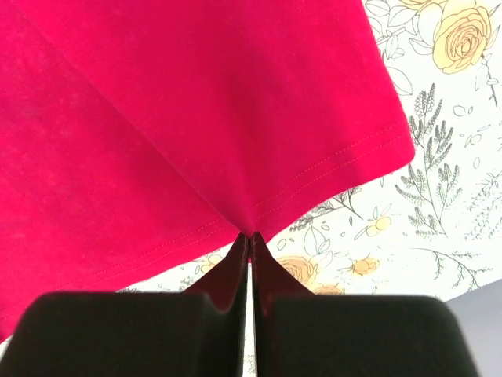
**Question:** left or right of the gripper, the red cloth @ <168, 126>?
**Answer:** Left for the red cloth @ <168, 126>.

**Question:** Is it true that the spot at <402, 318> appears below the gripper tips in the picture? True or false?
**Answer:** True.

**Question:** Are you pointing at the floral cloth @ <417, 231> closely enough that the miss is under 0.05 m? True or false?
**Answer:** False.

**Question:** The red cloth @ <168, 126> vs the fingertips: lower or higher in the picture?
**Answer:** The red cloth @ <168, 126> is higher in the picture.

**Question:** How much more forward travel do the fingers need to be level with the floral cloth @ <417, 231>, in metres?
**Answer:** 0.028 m or so.

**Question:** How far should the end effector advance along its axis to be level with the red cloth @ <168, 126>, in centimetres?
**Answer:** That'd be 2.7 cm.

